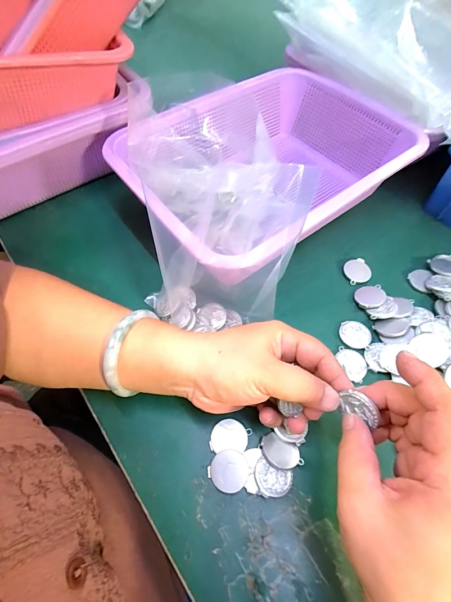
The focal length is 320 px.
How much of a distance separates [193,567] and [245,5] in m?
1.140

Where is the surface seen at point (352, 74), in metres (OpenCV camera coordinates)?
(0.156, -0.279, 0.389)

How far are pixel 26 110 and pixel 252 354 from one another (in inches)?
13.02

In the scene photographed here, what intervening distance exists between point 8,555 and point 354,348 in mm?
281

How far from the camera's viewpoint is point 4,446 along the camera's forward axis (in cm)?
17.5

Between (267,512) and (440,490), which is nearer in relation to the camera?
(440,490)

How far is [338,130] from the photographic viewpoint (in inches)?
16.51

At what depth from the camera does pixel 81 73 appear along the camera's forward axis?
12.19 inches

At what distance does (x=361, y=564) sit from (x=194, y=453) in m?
0.133

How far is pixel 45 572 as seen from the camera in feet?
0.493

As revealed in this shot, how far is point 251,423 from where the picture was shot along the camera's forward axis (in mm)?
262

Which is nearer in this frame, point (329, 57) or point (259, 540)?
point (259, 540)

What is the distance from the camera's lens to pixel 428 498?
149mm

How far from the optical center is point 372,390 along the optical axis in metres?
0.204

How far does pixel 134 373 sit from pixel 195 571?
140 millimetres

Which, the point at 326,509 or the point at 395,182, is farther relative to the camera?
the point at 395,182

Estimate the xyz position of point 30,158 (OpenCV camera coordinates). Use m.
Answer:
(-0.196, -0.143, 0.317)

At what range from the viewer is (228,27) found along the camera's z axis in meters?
0.840

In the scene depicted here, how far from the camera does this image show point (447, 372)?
0.267m

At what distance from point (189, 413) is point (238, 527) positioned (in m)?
0.088

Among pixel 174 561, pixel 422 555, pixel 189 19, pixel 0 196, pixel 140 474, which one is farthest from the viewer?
pixel 189 19

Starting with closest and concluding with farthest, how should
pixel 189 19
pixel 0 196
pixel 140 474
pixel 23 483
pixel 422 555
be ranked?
pixel 422 555 < pixel 23 483 < pixel 140 474 < pixel 0 196 < pixel 189 19

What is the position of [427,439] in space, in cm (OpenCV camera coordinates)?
(10.2, 7.0, 15.9)
